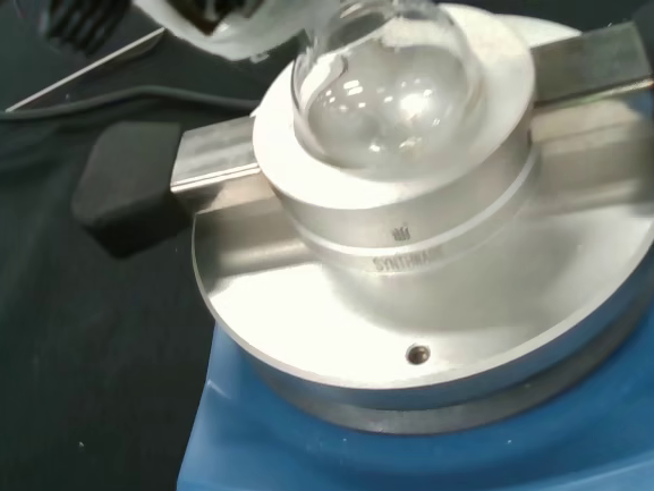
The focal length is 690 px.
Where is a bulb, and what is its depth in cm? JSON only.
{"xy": [387, 74], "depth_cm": 17.7}
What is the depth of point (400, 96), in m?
0.17
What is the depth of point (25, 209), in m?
0.42
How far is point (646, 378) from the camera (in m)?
0.18
